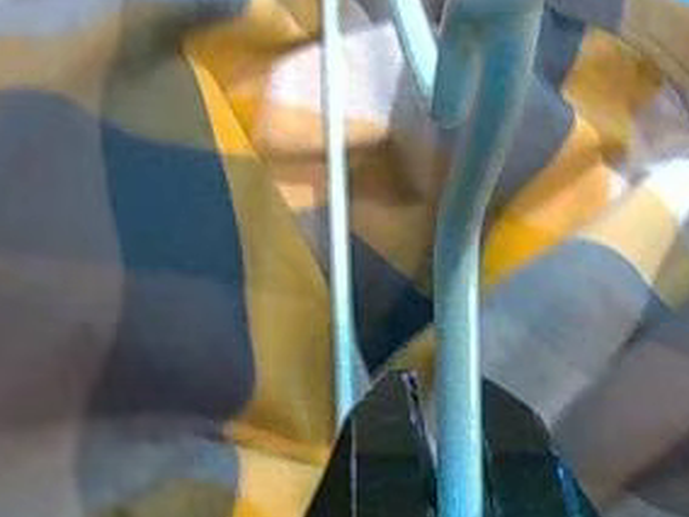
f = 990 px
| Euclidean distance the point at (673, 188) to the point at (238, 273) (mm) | 85 |
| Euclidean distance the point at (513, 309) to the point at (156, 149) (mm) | 66 |
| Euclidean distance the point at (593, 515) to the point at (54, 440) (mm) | 90 |
